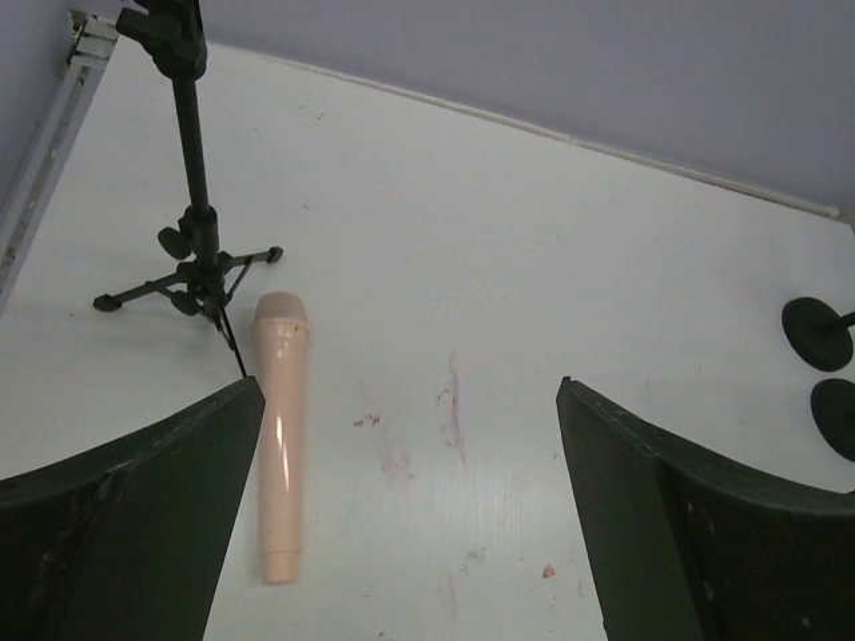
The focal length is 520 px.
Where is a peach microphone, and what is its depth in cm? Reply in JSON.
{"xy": [281, 327], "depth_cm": 44.0}
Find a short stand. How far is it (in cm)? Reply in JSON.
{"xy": [815, 327], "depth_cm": 70.9}
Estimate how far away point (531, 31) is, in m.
0.597
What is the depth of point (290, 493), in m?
0.415
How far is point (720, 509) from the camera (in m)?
0.066
